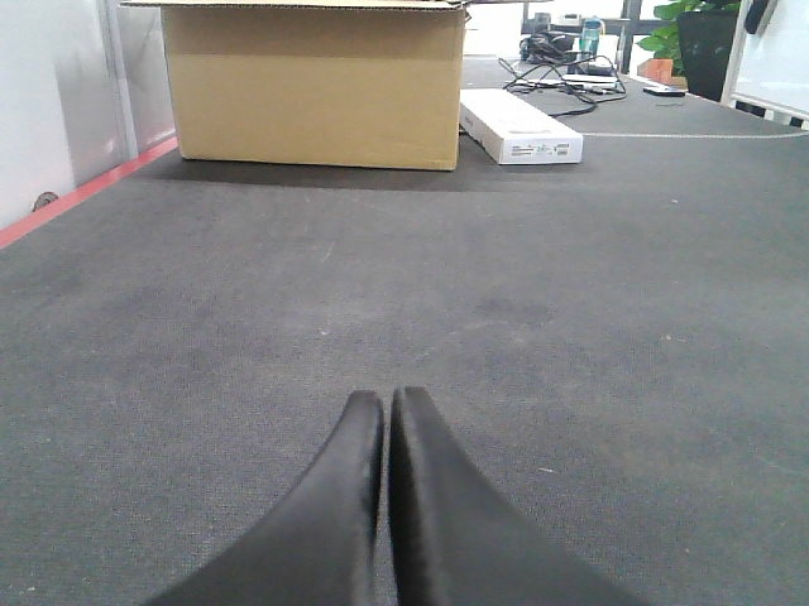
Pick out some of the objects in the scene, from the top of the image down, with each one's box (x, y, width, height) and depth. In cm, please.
brown cardboard box: [121, 0, 344, 169], 95.1 cm
black cable: [498, 56, 129, 61], 205.3 cm
white box: [460, 88, 123, 76], 106.2 cm

